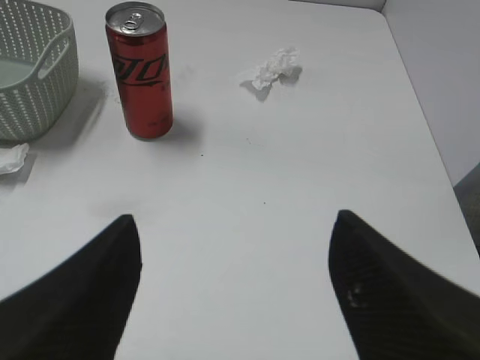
[request] The basket seen at column 34, row 82 closer than 60 cm to the fingertips?
[reply] yes
[request] Determine the axial distance between the fingertips and the cola seen at column 142, row 73. Answer in centimeters.
[reply] 27.2 cm
[request] Does the cola seen at column 142, row 73 lie left or right of the jaws?
[reply] left
[request] Up-down offset from the TCP line to the cola seen at column 142, row 73, per the wrist camera? Answer in centimeters.
[reply] 0.6 cm up
